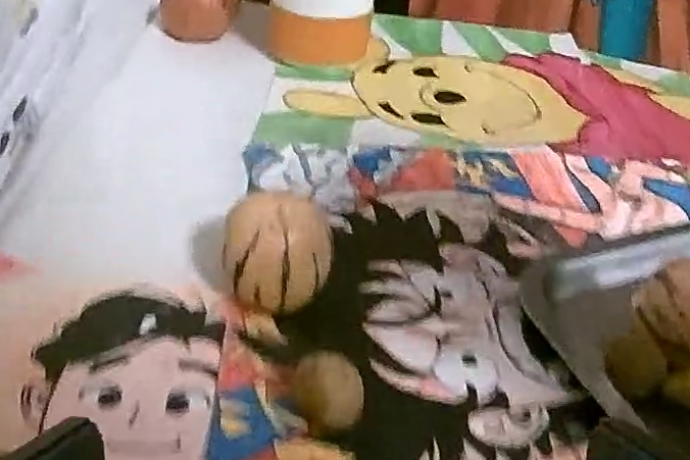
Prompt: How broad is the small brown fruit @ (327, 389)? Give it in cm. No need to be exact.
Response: I'd put it at 3 cm.

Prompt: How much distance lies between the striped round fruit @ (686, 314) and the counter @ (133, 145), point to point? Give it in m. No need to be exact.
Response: It comes to 0.33 m.

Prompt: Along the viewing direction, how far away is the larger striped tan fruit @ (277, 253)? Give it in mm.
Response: Somewhere near 323 mm.

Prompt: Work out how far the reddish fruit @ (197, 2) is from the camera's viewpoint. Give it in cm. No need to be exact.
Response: Somewhere near 57 cm.

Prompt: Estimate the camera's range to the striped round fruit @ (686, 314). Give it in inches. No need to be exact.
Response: Close to 12 in.

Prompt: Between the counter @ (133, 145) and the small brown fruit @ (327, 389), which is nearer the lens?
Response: It looks like the small brown fruit is nearer.

